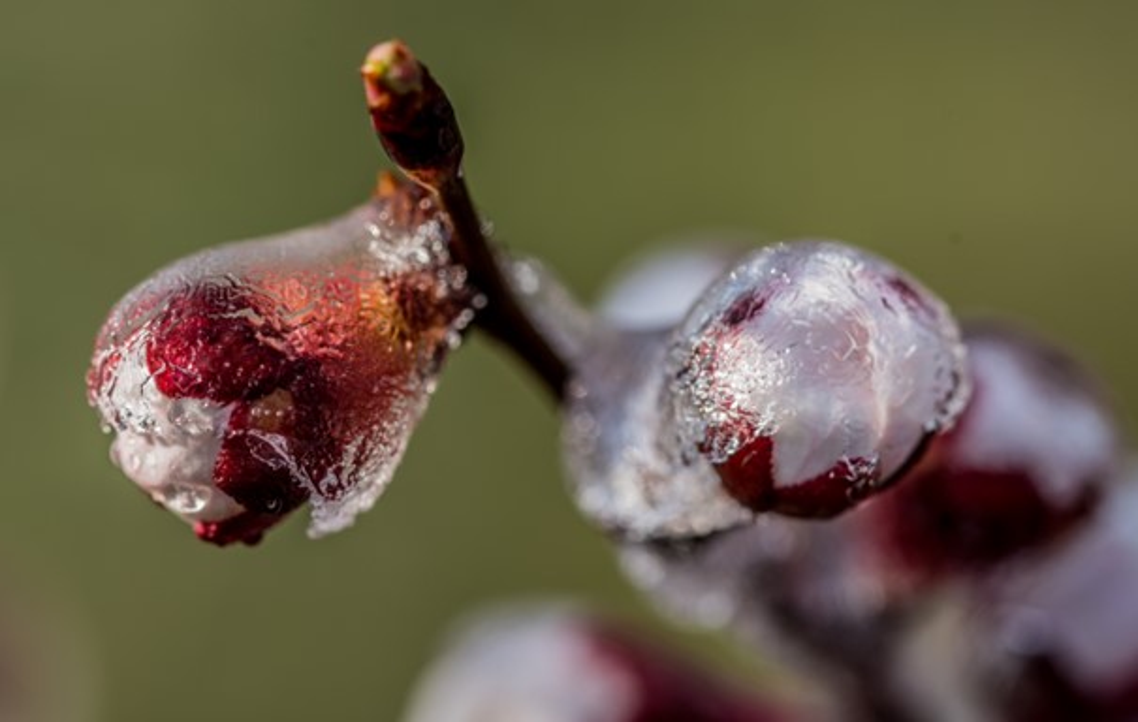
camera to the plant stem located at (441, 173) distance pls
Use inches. 4.1
